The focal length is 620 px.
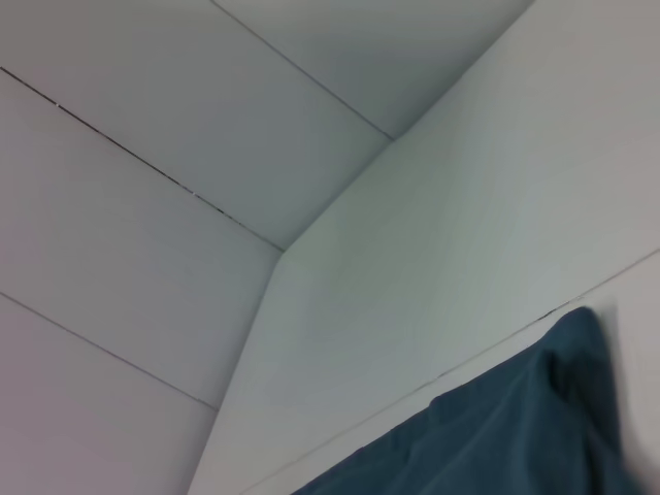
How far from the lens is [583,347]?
40.4 cm

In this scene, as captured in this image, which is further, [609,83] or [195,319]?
[195,319]

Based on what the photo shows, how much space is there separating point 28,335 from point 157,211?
35.8 cm

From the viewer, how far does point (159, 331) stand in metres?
1.144

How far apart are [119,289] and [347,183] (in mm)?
470

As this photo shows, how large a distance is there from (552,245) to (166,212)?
3.035ft

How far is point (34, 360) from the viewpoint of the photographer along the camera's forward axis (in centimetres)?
98.5

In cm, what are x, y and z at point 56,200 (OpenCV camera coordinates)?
(-50.3, -9.1, 113.5)

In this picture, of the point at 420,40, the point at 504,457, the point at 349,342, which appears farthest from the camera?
the point at 420,40

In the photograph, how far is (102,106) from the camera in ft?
3.925

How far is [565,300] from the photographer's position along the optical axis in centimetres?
45.1

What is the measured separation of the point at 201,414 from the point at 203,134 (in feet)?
1.715

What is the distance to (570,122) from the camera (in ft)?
1.972

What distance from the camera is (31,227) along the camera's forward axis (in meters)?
1.084

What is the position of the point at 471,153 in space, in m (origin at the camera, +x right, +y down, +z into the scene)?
(0.168, -0.121, 0.773)

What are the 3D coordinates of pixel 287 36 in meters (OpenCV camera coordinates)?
(-0.079, -0.351, 1.029)

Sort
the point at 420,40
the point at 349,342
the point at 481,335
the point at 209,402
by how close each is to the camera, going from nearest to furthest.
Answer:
the point at 481,335 < the point at 349,342 < the point at 420,40 < the point at 209,402

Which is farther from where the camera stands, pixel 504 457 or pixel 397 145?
pixel 397 145

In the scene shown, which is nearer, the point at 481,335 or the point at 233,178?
the point at 481,335

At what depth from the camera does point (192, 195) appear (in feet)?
4.337

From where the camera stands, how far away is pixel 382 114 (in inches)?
43.37

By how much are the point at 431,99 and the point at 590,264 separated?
66.2cm

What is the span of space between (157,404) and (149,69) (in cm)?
59.0
